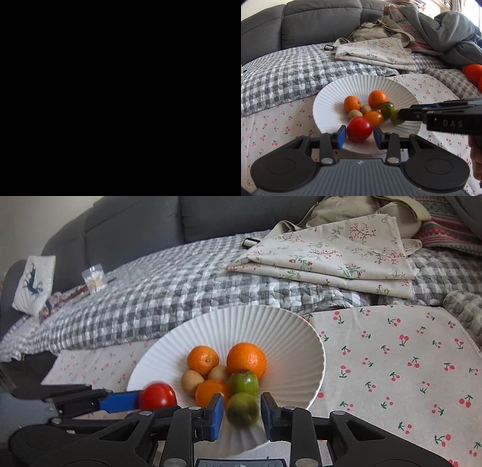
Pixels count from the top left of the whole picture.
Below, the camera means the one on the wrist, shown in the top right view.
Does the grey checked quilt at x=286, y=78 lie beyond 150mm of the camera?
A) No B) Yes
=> B
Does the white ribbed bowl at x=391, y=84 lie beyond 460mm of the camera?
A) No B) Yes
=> A
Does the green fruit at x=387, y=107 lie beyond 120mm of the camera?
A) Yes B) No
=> A
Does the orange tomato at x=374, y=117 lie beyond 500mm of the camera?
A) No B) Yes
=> A
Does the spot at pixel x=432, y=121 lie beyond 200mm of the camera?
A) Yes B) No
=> B
